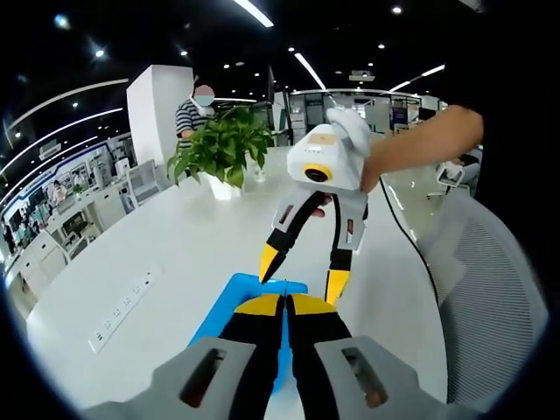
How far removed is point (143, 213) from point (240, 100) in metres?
5.35

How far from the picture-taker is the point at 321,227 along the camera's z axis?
0.47 m

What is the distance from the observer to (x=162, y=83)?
6.769ft

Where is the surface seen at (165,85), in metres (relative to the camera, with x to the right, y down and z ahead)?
(-2.021, -2.146, 2.141)

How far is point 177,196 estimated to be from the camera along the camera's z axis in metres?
0.83

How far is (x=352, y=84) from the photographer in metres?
4.70

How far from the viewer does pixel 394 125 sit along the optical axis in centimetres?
482.5

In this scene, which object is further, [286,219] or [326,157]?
[286,219]

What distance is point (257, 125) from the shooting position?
598mm

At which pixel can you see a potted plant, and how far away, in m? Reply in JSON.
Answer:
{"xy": [224, 144], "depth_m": 0.534}

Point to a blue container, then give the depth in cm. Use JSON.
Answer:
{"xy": [226, 309], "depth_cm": 24.3}

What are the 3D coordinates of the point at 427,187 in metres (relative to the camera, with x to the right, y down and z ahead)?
(2.521, -0.395, 2.501)

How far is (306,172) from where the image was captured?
0.17 metres

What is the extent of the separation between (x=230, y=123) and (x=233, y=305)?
1.899ft

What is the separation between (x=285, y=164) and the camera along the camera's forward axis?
3.527 feet

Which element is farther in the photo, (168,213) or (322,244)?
(168,213)

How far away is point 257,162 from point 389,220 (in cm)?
47.8

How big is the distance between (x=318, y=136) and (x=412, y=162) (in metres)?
0.16
